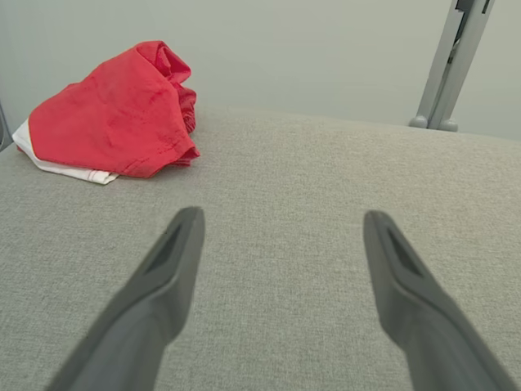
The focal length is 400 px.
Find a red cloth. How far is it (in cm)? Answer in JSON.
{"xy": [113, 125], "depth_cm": 37.4}
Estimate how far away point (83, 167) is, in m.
0.37
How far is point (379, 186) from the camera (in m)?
0.39
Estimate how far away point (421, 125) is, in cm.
91.6
